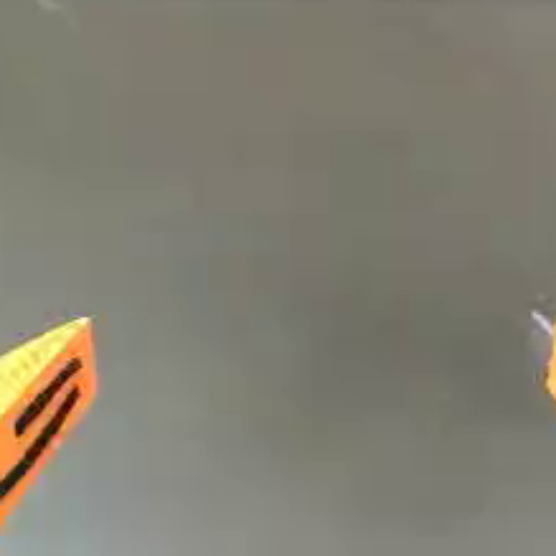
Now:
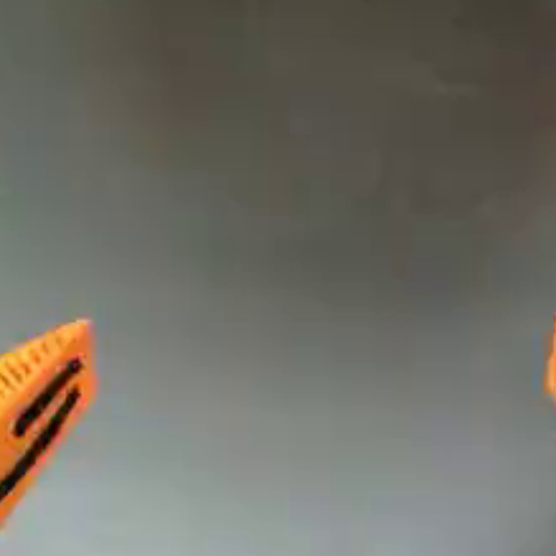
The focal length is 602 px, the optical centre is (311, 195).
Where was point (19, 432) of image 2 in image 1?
on the gripper
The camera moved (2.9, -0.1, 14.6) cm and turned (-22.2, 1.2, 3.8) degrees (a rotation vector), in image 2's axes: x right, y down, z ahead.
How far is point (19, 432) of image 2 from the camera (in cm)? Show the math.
In image 1: it moves with the camera, so can't triangulate
Depth ≈ 14.2 cm
